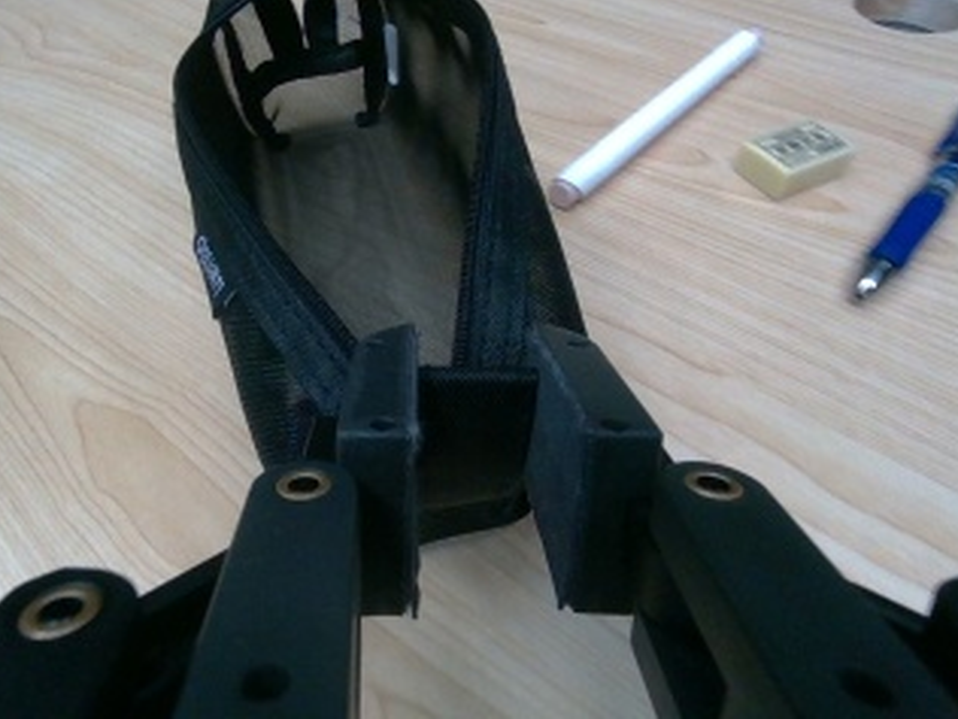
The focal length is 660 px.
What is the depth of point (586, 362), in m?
0.09
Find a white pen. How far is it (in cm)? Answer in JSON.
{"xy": [692, 86], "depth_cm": 27.0}
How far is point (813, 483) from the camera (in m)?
0.17
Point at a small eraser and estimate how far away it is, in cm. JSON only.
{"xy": [792, 159], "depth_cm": 23.3}
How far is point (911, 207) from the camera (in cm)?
21.7
